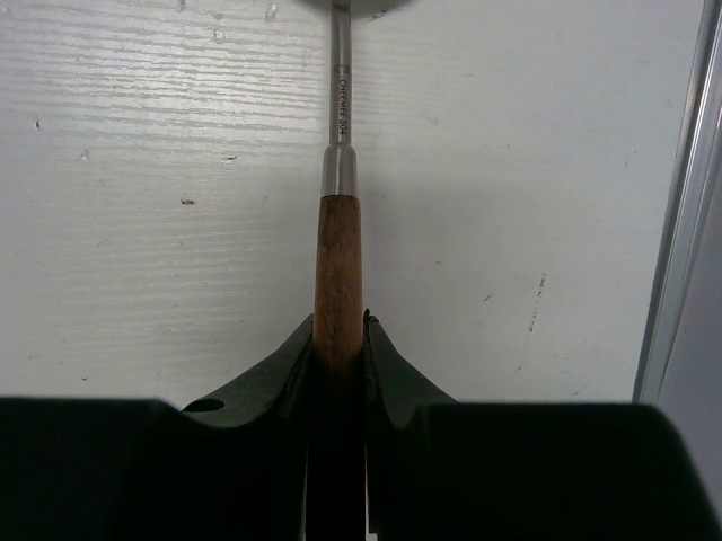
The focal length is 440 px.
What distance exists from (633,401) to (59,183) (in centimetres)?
25.3

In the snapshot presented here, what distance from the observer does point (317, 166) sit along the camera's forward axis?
0.16 meters

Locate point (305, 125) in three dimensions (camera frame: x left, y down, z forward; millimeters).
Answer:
(20, -53, 154)

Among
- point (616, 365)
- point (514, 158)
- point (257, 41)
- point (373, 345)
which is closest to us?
point (373, 345)

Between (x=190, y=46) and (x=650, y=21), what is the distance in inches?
6.57

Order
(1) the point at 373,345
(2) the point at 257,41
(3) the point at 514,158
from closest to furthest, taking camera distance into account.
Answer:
(1) the point at 373,345
(2) the point at 257,41
(3) the point at 514,158

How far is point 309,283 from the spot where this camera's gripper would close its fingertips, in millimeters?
27

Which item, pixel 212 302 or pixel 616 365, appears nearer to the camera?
pixel 212 302

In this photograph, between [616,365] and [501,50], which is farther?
[616,365]

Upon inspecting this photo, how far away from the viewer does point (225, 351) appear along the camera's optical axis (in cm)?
16.9

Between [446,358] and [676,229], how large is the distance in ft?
0.38

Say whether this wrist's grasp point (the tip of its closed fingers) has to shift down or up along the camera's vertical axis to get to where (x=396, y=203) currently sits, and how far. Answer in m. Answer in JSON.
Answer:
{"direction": "up", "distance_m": 0.044}

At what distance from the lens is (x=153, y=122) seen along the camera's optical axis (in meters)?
0.15

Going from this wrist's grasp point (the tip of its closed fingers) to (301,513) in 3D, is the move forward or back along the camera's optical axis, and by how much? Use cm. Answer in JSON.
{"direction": "back", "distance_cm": 5.6}

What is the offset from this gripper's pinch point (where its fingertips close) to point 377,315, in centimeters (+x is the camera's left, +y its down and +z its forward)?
(-1.3, -0.2, 2.6)

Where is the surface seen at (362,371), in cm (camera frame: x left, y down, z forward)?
(0.0, 2.2, 10.5)

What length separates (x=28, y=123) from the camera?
0.14 meters

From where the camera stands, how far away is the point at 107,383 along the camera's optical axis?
16.6cm

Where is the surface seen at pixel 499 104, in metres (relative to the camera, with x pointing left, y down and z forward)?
(-0.051, -0.064, 0.162)

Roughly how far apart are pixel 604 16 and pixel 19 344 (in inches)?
9.60

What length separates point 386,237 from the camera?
168 mm

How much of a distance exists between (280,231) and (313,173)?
0.080 feet

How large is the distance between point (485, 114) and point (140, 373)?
0.16m

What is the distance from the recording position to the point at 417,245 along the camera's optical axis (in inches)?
6.72

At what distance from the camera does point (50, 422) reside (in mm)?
33

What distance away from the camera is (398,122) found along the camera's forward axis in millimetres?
158

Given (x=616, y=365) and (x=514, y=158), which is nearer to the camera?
(x=514, y=158)
